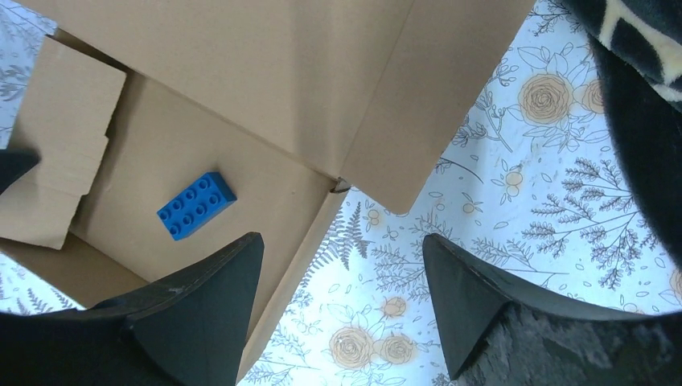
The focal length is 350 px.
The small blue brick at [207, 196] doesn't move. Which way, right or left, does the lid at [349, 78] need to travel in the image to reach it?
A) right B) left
B
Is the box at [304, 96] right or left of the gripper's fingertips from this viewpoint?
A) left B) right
A
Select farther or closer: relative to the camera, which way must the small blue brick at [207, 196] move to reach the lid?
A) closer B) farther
A
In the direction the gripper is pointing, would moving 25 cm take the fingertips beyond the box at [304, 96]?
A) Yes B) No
A
